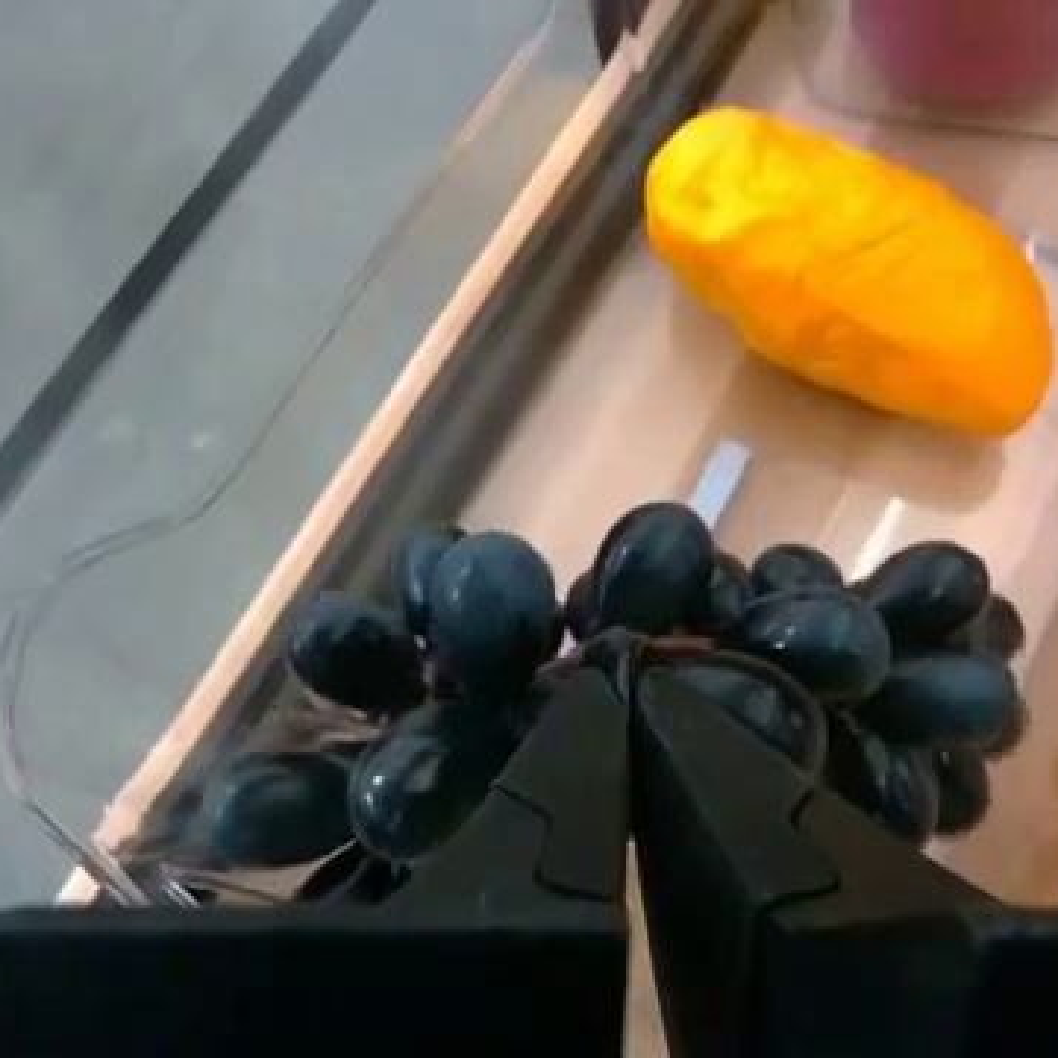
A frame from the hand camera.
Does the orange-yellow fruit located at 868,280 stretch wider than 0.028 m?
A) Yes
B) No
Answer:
A
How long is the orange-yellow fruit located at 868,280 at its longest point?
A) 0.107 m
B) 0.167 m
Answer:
A
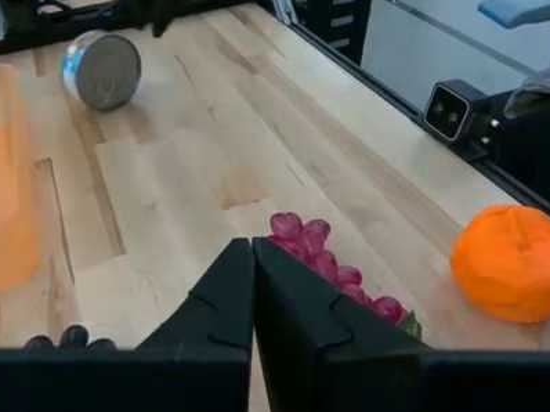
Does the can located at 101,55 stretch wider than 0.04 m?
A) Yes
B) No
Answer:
A
